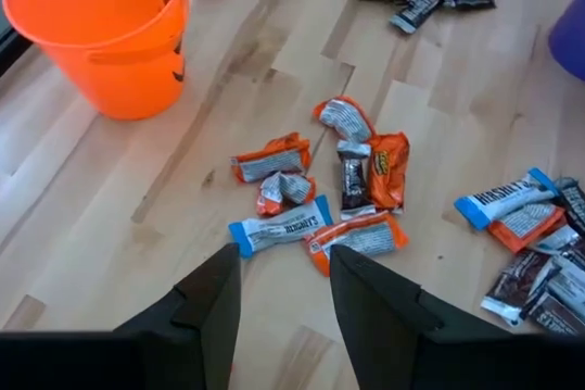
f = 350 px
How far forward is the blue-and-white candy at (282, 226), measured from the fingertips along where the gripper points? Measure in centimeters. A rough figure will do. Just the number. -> 19
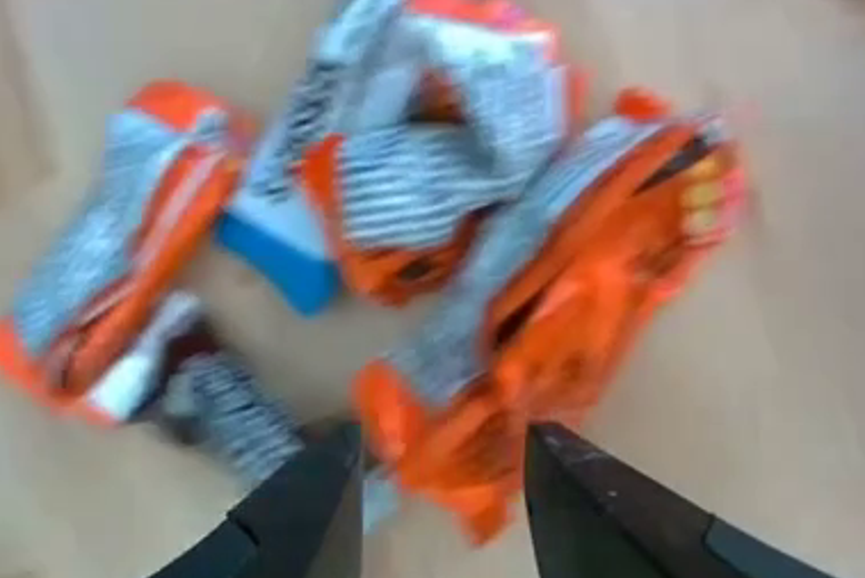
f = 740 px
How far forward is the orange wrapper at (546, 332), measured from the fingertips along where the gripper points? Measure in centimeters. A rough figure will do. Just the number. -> 2
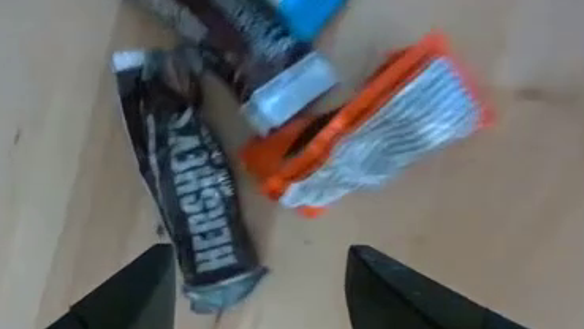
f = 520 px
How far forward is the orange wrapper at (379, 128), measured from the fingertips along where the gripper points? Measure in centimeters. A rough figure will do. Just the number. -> 4
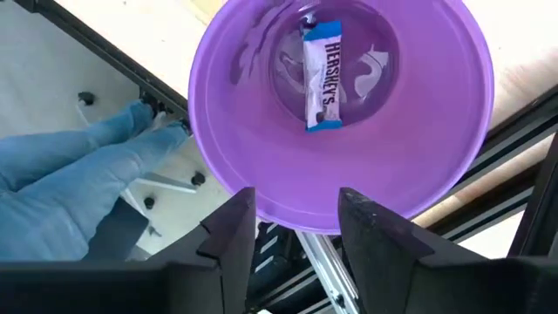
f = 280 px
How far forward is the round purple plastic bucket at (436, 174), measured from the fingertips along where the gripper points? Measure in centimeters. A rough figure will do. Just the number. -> 4
